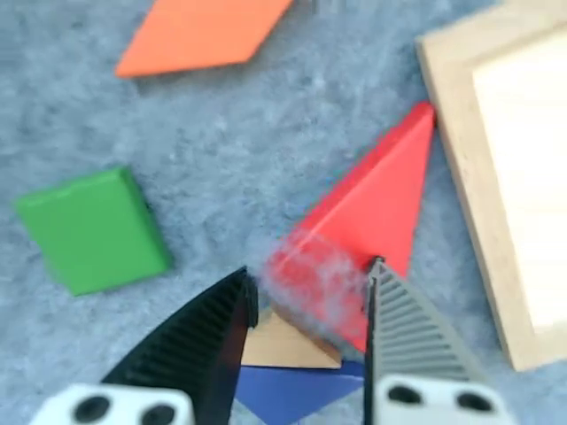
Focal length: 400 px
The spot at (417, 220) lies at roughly 12.1 cm from the camera.
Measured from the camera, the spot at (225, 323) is 10.2 cm away.
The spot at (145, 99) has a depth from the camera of 10.6 cm.
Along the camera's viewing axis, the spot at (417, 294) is 10.5 cm out.
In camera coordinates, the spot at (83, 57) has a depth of 10.2 cm.
